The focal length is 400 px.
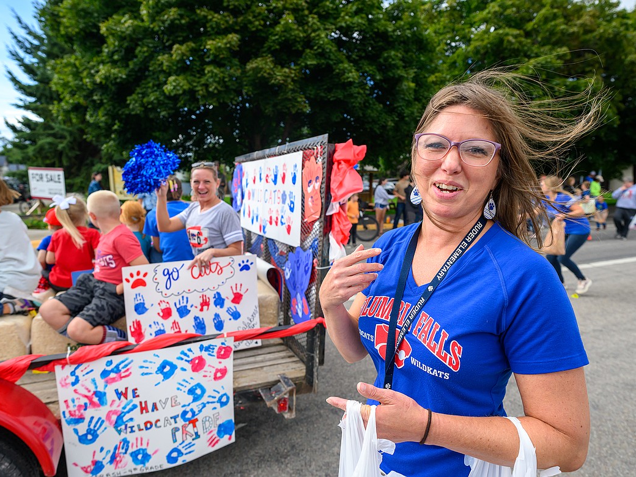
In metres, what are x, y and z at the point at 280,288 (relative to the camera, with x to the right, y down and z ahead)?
(-0.36, 0.49, 3.86)

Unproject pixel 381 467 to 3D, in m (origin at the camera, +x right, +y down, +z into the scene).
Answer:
(0.21, 0.77, 1.35)

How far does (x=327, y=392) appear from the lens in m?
3.64

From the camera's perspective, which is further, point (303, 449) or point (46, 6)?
point (46, 6)

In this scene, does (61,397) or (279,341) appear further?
(279,341)

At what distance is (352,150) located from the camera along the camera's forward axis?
2.60 metres

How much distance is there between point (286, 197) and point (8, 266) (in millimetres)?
2229

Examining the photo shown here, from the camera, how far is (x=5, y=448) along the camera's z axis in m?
2.03

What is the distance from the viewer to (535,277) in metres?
1.00

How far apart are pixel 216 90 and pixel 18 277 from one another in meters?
9.05

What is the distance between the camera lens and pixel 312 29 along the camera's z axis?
1185cm

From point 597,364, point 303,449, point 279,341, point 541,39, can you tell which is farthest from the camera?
point 541,39

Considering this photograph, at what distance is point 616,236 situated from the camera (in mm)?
12250

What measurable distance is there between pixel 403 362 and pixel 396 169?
84.8ft

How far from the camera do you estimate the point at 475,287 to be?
3.51ft

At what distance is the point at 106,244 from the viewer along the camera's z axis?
127 inches

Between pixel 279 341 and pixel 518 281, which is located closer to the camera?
pixel 518 281

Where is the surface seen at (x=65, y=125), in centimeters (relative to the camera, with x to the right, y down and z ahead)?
(-1374, -616, 2195)

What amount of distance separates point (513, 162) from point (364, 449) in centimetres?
92

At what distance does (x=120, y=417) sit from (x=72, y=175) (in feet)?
82.2

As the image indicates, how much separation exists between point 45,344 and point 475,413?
10.3 ft

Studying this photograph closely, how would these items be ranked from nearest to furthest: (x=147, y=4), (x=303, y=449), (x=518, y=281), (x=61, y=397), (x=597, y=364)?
(x=518, y=281), (x=61, y=397), (x=303, y=449), (x=597, y=364), (x=147, y=4)

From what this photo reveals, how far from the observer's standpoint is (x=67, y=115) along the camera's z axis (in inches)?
589
